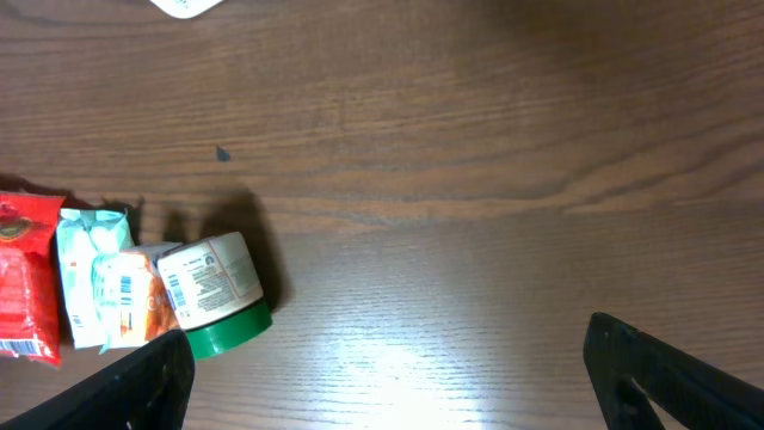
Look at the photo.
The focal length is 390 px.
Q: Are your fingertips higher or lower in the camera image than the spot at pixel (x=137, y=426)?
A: higher
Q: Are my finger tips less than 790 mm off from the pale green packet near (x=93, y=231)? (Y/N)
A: Y
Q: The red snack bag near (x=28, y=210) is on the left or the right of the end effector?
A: left
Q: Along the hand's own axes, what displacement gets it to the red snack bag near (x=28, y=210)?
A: 327 mm left, 75 mm down and 250 mm forward
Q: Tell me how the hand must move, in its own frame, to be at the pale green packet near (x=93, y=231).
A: 254 mm left, 85 mm down and 229 mm forward
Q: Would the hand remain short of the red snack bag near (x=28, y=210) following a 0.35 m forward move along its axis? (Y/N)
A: N
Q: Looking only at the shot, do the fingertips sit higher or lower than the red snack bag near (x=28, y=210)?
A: lower
